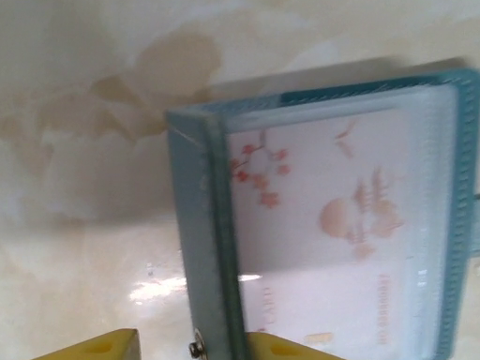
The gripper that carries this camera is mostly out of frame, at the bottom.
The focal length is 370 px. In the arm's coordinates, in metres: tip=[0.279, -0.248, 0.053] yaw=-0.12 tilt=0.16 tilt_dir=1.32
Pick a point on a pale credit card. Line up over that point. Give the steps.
Pale credit card: pixel (326, 239)
Spot straight below the gripper: (189, 276)
Gap right in the image ≈ 0.042 m
Gap up in the image ≈ 0.020 m
Image right, in the arm's axes = (cos(yaw), sin(yaw)) = (cos(-0.12), sin(-0.12)) = (0.993, -0.120)
Image up, in the arm's axes = (-sin(yaw), cos(yaw)) = (0.120, 0.993)
Move = gap right × image right + gap up × image up = 0.042 × (0.993, -0.120) + 0.020 × (0.120, 0.993) = (0.044, 0.015) m
Goal = tip + move = (0.279, -0.248) + (0.044, 0.015) = (0.323, -0.233) m
Length of the move = √(0.044² + 0.015²) = 0.046 m
Lined up before the move (within 0.02 m)? 0.046 ≥ 0.02, so no
